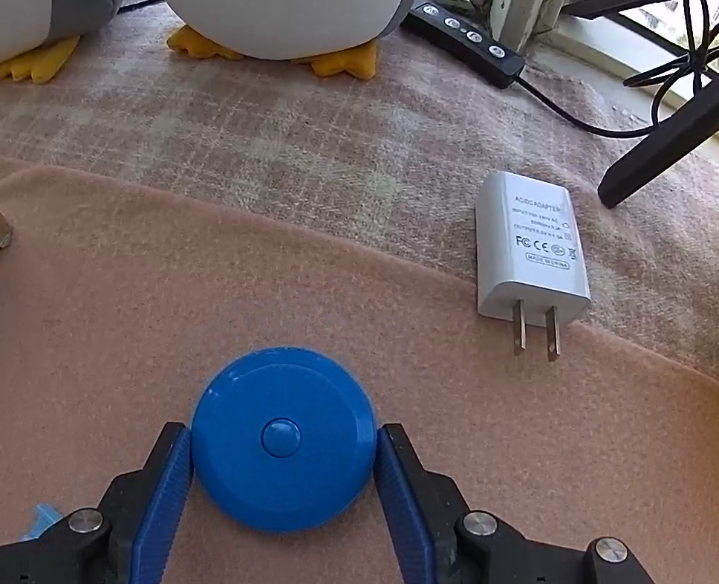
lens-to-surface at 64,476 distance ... 11.3 cm
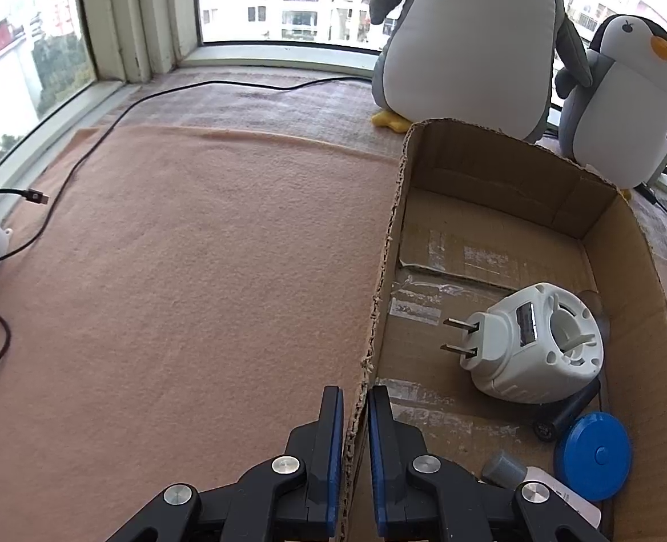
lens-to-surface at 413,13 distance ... 24.4 cm
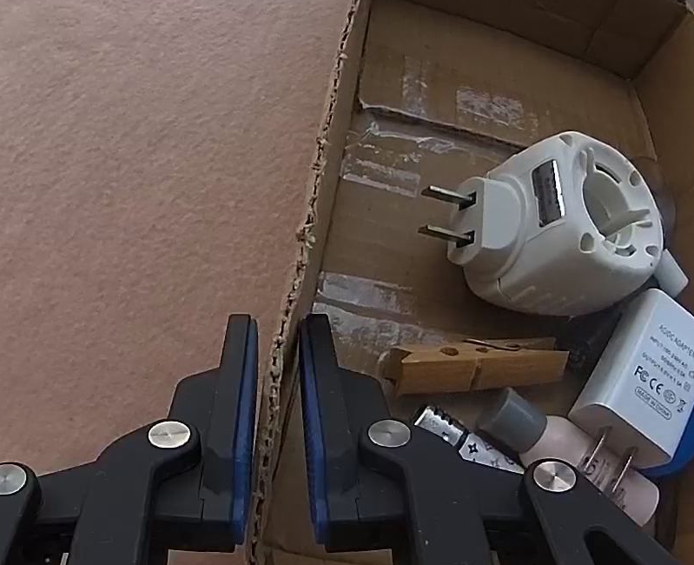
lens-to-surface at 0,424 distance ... 13.9 cm
